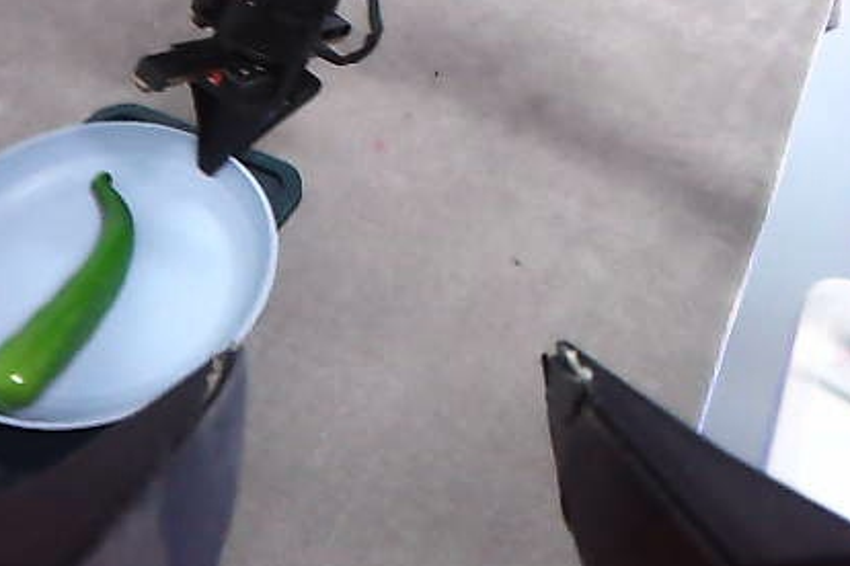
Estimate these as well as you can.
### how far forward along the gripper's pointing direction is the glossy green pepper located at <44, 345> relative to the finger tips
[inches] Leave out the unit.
13.0

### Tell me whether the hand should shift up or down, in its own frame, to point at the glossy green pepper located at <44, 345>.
down

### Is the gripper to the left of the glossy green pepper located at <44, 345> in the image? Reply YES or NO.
NO.

